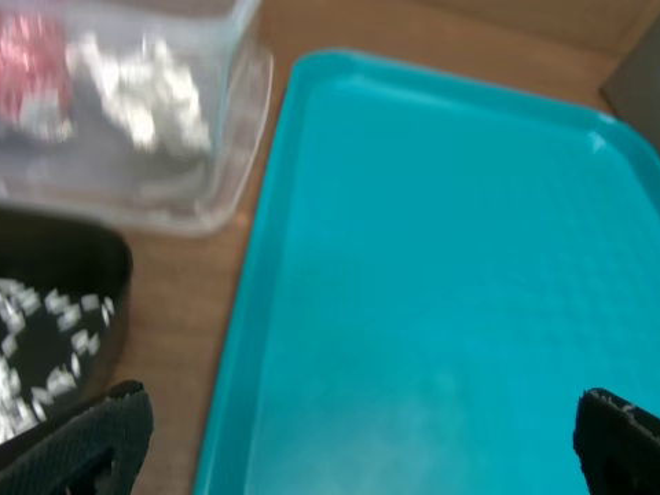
| gap fingertips the teal tray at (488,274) | 0.175 meters |
